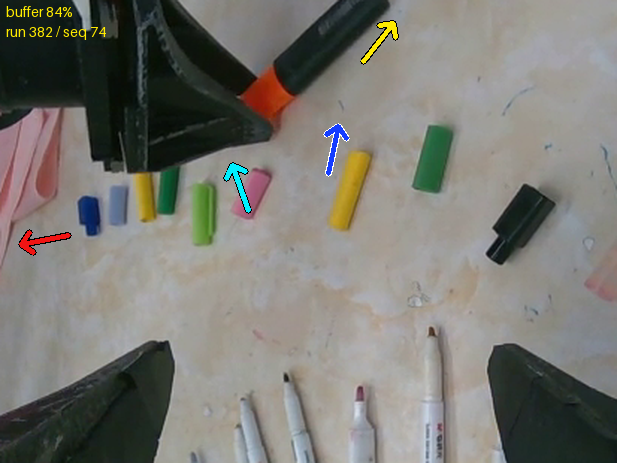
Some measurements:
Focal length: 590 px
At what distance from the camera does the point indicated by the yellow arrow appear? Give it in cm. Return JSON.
{"result_cm": 31.1}
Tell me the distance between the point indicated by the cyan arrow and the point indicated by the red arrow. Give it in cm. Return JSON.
{"result_cm": 33.6}
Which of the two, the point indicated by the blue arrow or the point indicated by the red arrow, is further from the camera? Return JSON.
{"result": "point indicated by the red arrow"}
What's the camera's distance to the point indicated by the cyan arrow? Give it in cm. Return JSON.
{"result_cm": 38.8}
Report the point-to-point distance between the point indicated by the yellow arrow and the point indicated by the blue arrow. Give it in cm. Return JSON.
{"result_cm": 6.0}
